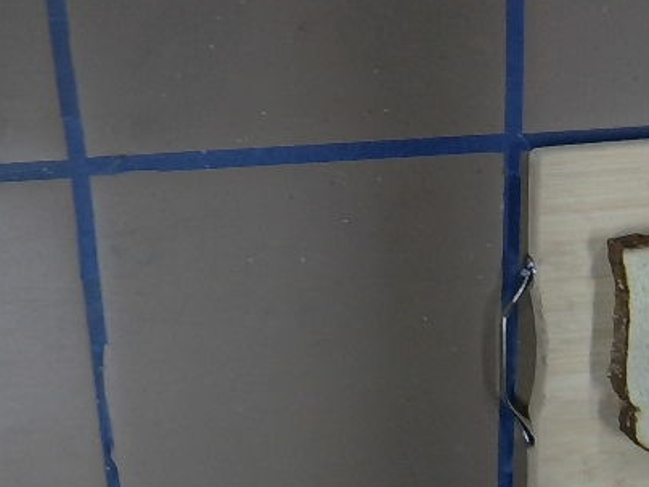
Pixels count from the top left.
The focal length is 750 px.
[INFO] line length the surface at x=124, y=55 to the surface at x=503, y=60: 20.0 centimeters
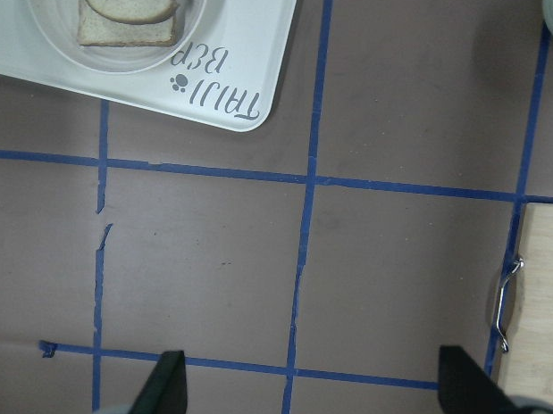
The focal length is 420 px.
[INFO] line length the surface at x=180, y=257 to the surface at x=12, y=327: 24.0 centimeters
